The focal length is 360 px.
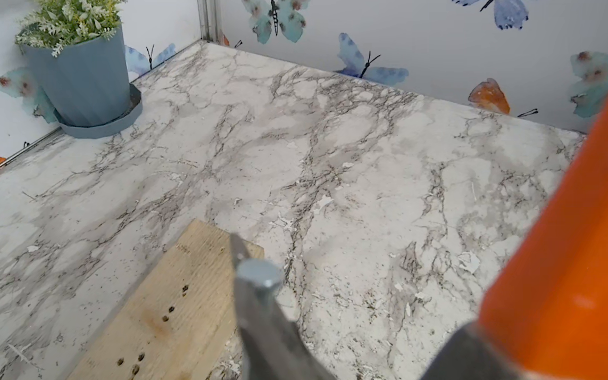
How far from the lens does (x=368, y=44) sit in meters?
0.675

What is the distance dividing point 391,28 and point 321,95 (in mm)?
169

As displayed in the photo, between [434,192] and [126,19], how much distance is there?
0.548 meters

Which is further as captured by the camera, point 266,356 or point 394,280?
point 394,280

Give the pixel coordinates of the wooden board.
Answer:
(150, 364)

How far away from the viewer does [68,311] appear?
29.9cm

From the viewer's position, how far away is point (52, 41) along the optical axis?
0.392m

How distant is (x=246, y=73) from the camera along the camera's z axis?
636 millimetres

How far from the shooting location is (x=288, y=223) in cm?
40.7

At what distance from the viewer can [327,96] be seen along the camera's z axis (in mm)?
601

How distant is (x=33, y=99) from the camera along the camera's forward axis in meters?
0.469

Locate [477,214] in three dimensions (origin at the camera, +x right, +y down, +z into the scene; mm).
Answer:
(186, 26, 448)

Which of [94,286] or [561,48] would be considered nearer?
[94,286]

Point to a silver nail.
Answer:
(259, 281)

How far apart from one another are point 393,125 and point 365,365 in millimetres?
338

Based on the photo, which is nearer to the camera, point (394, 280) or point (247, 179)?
point (394, 280)

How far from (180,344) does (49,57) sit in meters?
0.355

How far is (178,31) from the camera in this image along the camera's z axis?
2.300 ft

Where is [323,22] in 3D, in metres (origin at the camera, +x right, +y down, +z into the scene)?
(0.030, -0.288, 0.680)
